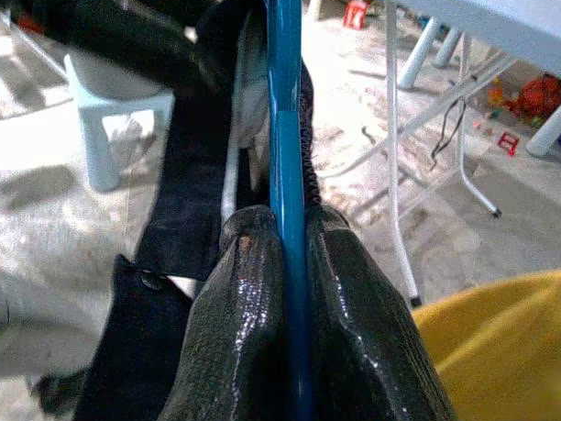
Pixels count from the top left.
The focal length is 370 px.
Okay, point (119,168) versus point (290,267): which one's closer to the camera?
point (290,267)
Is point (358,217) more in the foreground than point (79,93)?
No
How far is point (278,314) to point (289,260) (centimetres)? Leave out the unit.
1.9
